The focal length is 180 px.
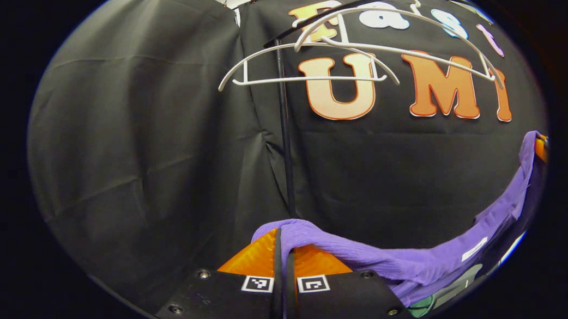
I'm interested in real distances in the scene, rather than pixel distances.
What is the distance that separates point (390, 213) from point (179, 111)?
91.5cm

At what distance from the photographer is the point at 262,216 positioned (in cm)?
79.2

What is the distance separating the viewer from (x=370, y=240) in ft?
2.25

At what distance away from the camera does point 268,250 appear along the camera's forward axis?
0.359ft

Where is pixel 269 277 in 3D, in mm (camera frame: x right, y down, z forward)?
(-8, 72, 72)

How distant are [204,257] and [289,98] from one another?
0.81 metres

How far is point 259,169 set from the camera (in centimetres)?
79.5

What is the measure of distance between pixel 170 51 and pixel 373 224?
3.719ft

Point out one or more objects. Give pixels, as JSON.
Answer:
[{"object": "purple garment", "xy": [428, 265]}, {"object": "small white label", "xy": [475, 249]}, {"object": "white hangers", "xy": [316, 80]}]

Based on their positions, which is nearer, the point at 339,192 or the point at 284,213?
the point at 339,192

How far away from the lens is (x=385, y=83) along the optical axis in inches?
20.01

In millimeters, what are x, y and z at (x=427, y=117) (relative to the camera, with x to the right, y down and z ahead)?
(523, -163, 456)

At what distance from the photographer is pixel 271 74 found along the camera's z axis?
0.74 m

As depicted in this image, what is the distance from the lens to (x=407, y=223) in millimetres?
574

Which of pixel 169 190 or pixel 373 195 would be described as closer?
pixel 169 190

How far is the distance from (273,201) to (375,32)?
1006 mm

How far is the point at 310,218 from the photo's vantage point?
83.3 centimetres

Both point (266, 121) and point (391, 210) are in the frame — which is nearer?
point (391, 210)
